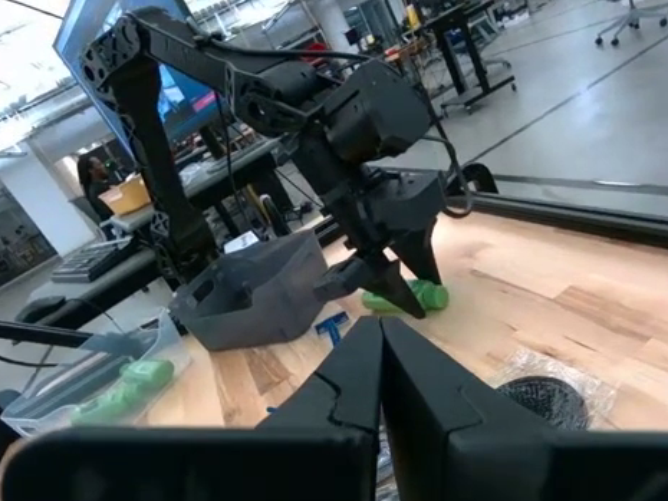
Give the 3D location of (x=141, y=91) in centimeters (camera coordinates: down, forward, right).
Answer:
(-19.7, 57.4, -23.8)

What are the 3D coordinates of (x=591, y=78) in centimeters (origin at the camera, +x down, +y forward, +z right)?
(-144.9, 389.3, 216.4)

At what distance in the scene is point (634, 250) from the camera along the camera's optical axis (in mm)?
410

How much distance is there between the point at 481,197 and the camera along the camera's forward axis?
24.84 inches

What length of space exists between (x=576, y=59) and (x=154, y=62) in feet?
16.454

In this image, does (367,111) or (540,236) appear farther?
(540,236)

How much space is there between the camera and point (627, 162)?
2.503m

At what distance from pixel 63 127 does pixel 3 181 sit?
0.797 meters

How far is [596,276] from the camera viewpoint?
0.404m

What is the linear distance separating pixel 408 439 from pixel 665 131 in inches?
127.93

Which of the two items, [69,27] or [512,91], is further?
[512,91]

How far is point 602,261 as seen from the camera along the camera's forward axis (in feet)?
1.367

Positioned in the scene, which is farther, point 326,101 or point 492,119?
point 492,119

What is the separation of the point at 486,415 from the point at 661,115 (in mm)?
3491

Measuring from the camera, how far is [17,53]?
446.3cm

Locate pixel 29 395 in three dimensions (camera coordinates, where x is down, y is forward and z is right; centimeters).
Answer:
(19.3, 61.2, -40.5)

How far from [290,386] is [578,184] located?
8.359ft

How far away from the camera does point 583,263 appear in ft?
1.400

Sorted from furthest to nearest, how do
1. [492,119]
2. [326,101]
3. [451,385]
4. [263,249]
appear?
[492,119] > [263,249] > [326,101] > [451,385]

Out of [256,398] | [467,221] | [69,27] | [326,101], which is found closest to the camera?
[326,101]

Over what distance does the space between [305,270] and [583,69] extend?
456.8cm

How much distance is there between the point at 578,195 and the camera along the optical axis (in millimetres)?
2437

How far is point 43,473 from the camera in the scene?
0.034 metres
